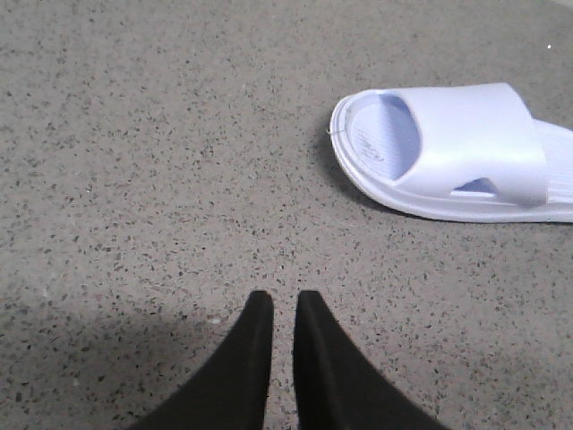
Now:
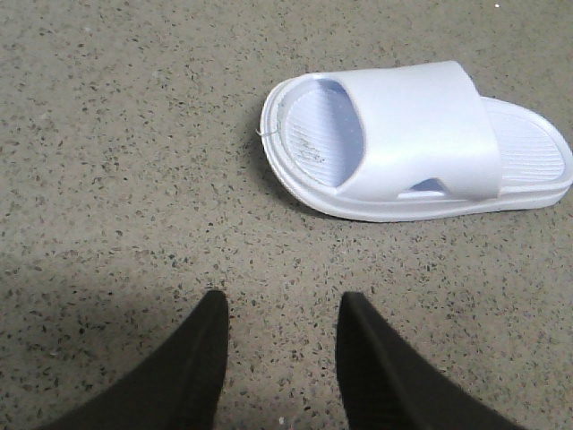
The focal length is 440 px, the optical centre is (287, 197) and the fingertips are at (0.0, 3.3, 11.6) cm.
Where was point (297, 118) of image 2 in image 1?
[361, 124]
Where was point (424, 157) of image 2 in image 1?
[475, 159]
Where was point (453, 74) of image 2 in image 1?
[504, 94]
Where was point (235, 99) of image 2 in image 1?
[307, 110]
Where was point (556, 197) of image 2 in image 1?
out of view
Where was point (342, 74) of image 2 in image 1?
[402, 90]
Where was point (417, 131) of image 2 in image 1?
[469, 136]
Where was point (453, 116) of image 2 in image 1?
[503, 126]
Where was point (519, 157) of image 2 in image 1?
[567, 174]
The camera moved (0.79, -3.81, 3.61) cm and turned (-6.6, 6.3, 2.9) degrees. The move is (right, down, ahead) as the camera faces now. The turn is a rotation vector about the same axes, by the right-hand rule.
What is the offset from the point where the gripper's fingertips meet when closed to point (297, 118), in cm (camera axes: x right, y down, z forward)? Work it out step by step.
Match in image 1: (361, 124)
Lens distortion: small
Without the rotation = (361, 124) rotated by (6.6, -6.3, -2.9) degrees = (308, 69)
Shift in y = 69 - 118 = -49 px
Pixels from centre = 69 - 197 = -128 px
Depth = (focal length * move down - pixels from centre * move ahead) / shift = (440 * (-3.81) - (-128) * 3.61) / (-49) = (-1676.4 - (-462.08)) / (-49) = -1214.32 / (-49) = 24.8 cm
Right of the camera = (x - centre x) * depth / focal length = (297 - 287) * 24.8 / 440 = 0.6 cm
Down from the camera = (y - centre y) * depth / focal length = (118 - 197) * 24.8 / 440 = -4.5 cm
Offset = (right, down, depth) - fingertips = (0.6, -4.5, 24.8) - (0.0, 3.3, 11.6) = (0.6, -7.8, 13.2) cm
If I closed now, would that point be between the fingertips? no
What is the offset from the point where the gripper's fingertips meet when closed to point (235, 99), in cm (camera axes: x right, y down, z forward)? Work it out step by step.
Match in image 1: (307, 110)
Lens distortion: small
Without the rotation = (307, 110) rotated by (6.6, -6.3, -2.9) degrees = (253, 56)
Shift in y = 56 - 99 = -43 px
Pixels from centre = 56 - 197 = -141 px
Depth = (focal length * move down - pixels from centre * move ahead) / shift = (440 * (-3.81) - (-141) * 3.61) / (-43) = (-1676.4 - (-509.01)) / (-43) = -1167.39 / (-43) = 27.1 cm
Right of the camera = (x - centre x) * depth / focal length = (235 - 287) * 27.1 / 440 = -3.2 cm
Down from the camera = (y - centre y) * depth / focal length = (99 - 197) * 27.1 / 440 = -6.0 cm
Offset = (right, down, depth) - fingertips = (-3.2, -6.0, 27.1) - (0.0, 3.3, 11.6) = (-3.2, -9.3, 15.5) cm
If I closed now, would that point be between the fingertips? no
